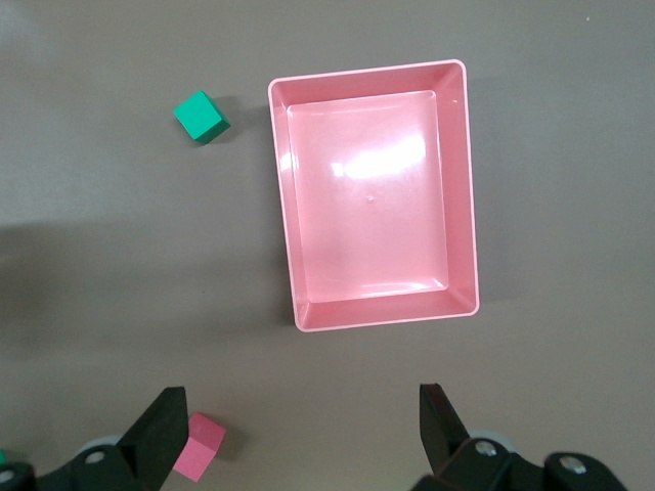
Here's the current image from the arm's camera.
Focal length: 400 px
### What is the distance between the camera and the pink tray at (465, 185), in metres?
The pink tray at (465, 185) sits 0.505 m from the camera.

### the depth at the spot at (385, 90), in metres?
The camera's distance to the spot at (385, 90) comes out to 0.551 m.

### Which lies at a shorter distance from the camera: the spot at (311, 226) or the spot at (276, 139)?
Weighing the spot at (311, 226) against the spot at (276, 139) for camera distance, the nearer is the spot at (276, 139).

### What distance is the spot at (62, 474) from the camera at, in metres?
The range from the camera to the spot at (62, 474) is 0.101 m.

